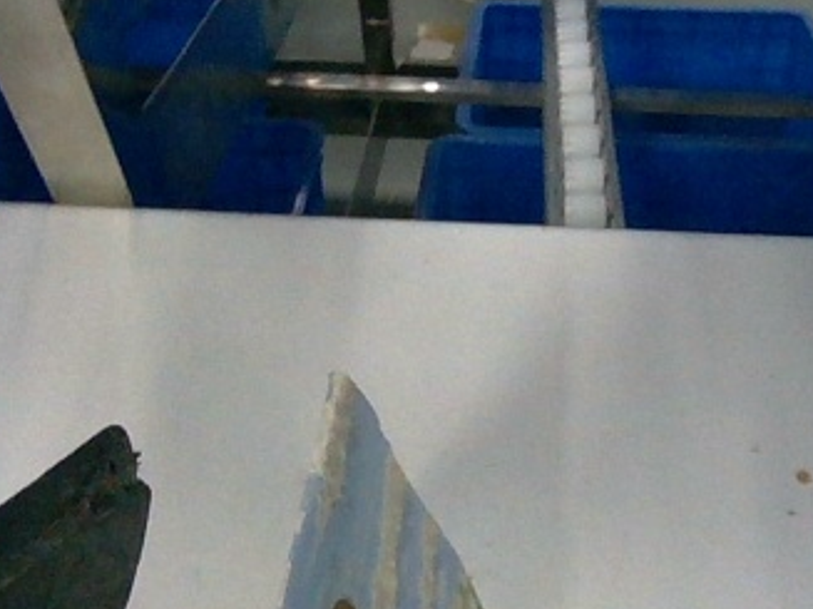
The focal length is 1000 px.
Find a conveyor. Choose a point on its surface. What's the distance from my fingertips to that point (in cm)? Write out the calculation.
Where the fingertips would meet: pixel (558, 466), depth ~ 10.1 cm
Conveyor: pixel (575, 98), depth ~ 61.2 cm
Forward = object depth - fingertip depth = 61.2 - 10.1 = 51.1 cm
Right of the fingertips ~ 5.6 cm
Down from the fingertips ~ -11.1 cm
Total distance = sqrt(forward**2 + right**2 + down**2) = sqrt(51.1**2 + 5.6**2 + (-11.1)**2) = 52.6 cm
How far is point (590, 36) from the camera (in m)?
0.69
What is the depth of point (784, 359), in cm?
38.1
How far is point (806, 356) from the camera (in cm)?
38.2
